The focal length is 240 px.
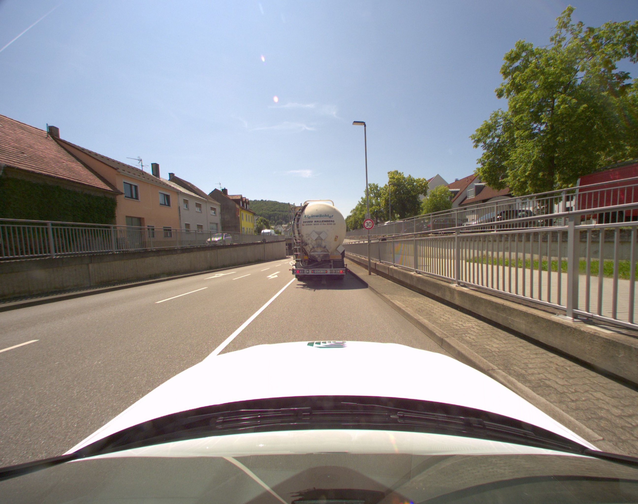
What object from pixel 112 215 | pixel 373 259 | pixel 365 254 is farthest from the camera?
pixel 112 215

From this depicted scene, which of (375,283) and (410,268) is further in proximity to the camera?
(375,283)

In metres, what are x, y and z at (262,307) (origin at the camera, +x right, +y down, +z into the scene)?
(-1.68, 1.54, 6.58)

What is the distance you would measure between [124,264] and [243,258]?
17169mm

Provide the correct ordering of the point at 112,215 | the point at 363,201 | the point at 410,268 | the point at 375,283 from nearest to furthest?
the point at 410,268 < the point at 375,283 < the point at 112,215 < the point at 363,201

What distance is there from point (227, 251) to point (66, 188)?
38.7 ft

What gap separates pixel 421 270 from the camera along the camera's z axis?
288 inches

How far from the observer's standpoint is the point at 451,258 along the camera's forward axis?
558cm

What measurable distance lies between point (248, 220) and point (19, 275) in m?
52.4

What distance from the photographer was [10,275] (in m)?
7.43

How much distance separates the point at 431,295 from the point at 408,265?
2.05 meters

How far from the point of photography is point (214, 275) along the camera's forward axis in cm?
1610

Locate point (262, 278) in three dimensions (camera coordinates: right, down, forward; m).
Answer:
(-3.58, 1.60, 13.90)

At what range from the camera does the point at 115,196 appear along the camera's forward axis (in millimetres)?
19194

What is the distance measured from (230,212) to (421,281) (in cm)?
5084

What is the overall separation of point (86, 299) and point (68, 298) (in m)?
0.49

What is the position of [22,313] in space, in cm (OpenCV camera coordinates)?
(-790, 164, 627)

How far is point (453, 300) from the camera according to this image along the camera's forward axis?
5207mm

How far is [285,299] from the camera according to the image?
298 inches

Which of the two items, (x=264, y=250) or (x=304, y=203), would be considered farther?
(x=264, y=250)

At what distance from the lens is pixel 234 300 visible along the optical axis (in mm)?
7414

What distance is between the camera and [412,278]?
298 inches

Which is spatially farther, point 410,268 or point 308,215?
point 308,215
